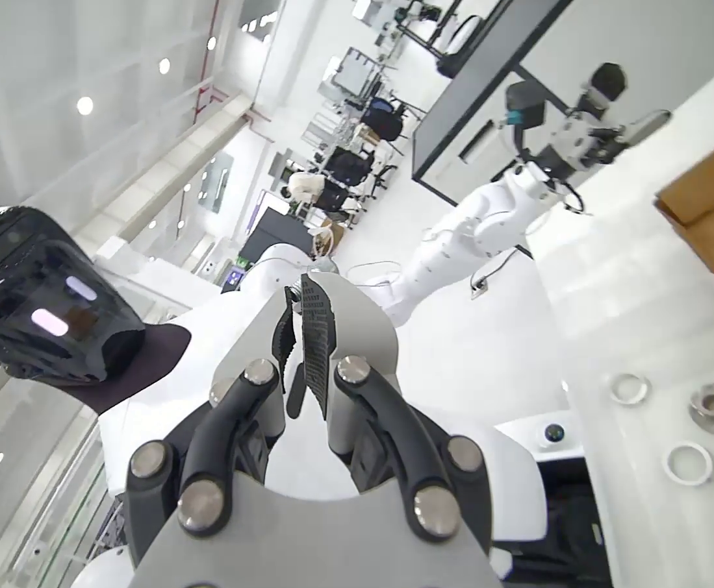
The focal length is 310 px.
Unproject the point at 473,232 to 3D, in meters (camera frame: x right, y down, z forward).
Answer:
(0.183, -0.099, 0.524)

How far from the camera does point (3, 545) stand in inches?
143.82

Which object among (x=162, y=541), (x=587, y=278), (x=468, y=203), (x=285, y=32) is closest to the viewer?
(x=162, y=541)

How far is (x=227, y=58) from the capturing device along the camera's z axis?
577.4cm

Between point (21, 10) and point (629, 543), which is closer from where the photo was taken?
point (629, 543)

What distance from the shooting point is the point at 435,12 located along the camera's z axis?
2.851 meters

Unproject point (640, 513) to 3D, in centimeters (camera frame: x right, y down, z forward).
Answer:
(33.7, 25.8, 36.7)

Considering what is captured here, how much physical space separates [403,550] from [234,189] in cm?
724.2

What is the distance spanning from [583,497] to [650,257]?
0.606 meters

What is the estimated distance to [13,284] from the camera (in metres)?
0.272

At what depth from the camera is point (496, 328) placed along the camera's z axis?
1.573 metres

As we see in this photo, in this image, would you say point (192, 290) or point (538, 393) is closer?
point (538, 393)

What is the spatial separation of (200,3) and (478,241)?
22.420ft

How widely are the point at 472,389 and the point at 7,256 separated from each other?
1615mm

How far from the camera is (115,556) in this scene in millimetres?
266

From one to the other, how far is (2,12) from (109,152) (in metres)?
2.337

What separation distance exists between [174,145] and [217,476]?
729.4 centimetres

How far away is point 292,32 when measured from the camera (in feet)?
17.302

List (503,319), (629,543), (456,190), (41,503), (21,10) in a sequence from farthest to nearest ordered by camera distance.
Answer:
(41,503) → (21,10) → (503,319) → (456,190) → (629,543)

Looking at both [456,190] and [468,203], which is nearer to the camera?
[468,203]

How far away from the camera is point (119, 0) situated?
3465mm

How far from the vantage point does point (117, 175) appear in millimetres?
5012

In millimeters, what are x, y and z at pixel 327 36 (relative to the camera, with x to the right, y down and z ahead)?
(-535, -4498, 5251)
